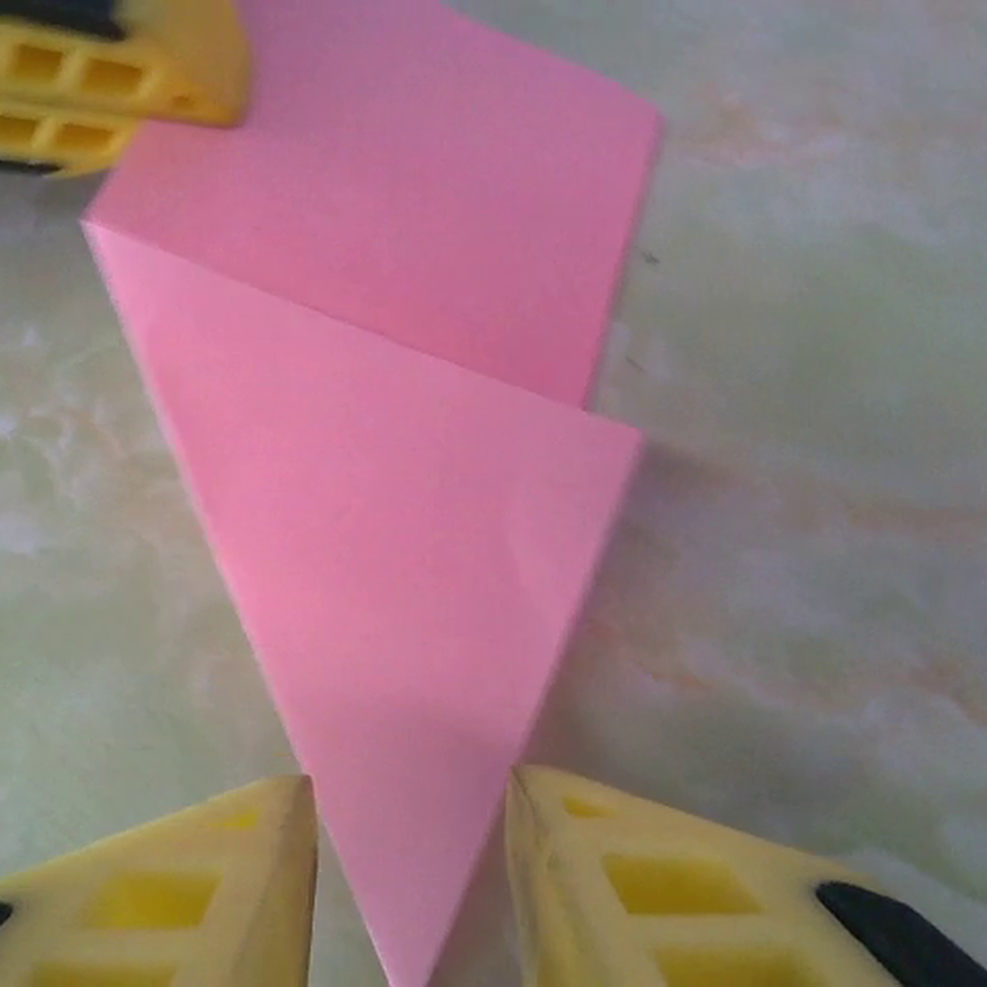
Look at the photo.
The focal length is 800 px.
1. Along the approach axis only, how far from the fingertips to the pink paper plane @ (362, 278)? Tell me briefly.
Still 8.5 centimetres.
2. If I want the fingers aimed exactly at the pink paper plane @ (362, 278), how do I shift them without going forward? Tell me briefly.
Approximately 0.8 centimetres to the left and 4.6 centimetres up.
